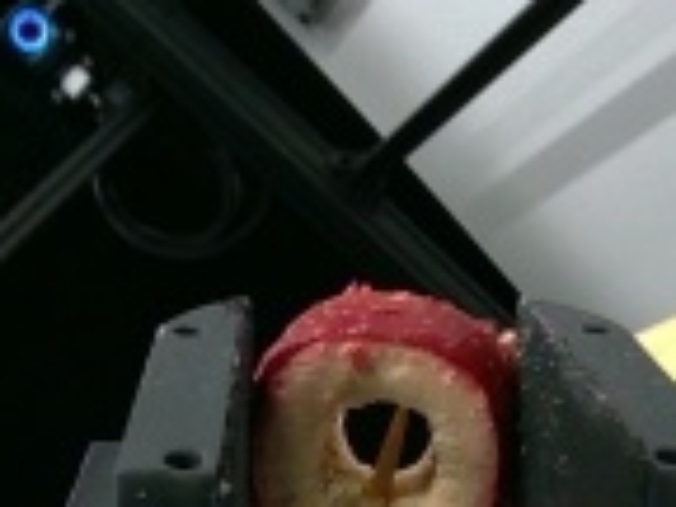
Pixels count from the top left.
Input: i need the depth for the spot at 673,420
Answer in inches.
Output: Roughly 3.0 inches.
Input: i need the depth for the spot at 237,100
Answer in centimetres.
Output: Its depth is about 147.2 centimetres.
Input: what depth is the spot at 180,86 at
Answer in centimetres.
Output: Roughly 146.1 centimetres from the viewpoint.
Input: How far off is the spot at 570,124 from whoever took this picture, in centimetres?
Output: The depth is 162.8 centimetres.
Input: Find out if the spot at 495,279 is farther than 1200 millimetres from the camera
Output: yes
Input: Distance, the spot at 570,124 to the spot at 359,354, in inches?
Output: That's roughly 62.8 inches.
